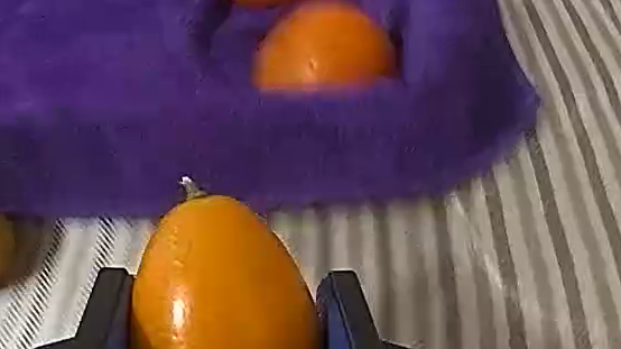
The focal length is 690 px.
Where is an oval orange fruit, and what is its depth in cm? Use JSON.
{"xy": [224, 319], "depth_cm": 9.9}
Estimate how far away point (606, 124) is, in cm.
18.9
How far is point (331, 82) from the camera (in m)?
0.178
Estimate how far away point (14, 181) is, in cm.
19.8
